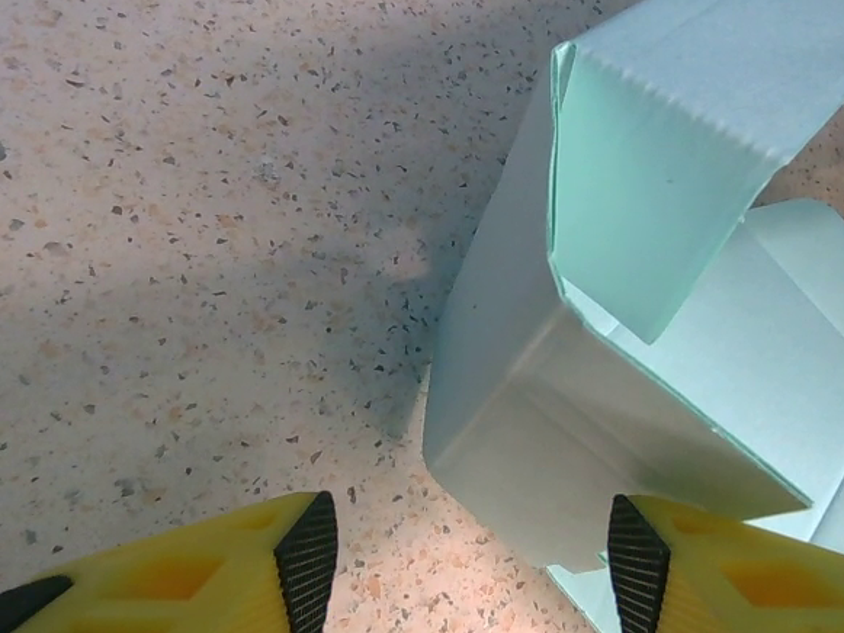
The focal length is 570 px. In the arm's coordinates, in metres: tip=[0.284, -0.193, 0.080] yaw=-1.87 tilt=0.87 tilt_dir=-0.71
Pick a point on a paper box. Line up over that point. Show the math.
Paper box: at (753, 395)
Where the gripper would land: (364, 511)
Offset right in the image ≈ 0.145 m
Offset up in the image ≈ 0.041 m
Image right, in the arm's axes = (cos(yaw), sin(yaw)) = (cos(-1.87), sin(-1.87)) = (-0.295, -0.956)
Image up, in the arm's axes = (-sin(yaw), cos(yaw)) = (0.956, -0.295)
Move = offset right × image right + offset up × image up = 0.145 × (-0.295, -0.956) + 0.041 × (0.956, -0.295) = (-0.004, -0.151) m
Goal = tip + move = (0.284, -0.193) + (-0.004, -0.151) = (0.280, -0.344) m
Length of the move = √((-0.004)² + (-0.151)²) = 0.151 m
Lined up before the move (within 0.02 m)? 0.151 ≥ 0.02, so no
